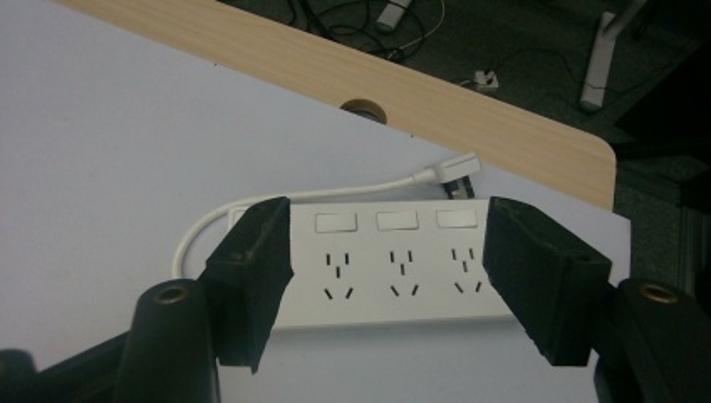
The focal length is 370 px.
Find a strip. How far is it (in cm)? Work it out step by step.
Position in the image: (394, 269)
Opposite edges: (388, 201), (393, 322)
Apparent size = sqrt((393 - 388)^2 + (322 - 201)^2) = 121 px
Physical size ≈ 8.4 cm
Depth = focal length * physical size / apparent size = 370 * 8.4 / 121 = 25.7 cm
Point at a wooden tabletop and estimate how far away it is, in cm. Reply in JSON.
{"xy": [468, 108], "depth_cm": 36.9}
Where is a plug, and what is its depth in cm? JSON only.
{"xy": [451, 170], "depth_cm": 27.0}
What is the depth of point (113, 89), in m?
0.328
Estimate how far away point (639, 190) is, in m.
1.025
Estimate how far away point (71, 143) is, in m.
0.302
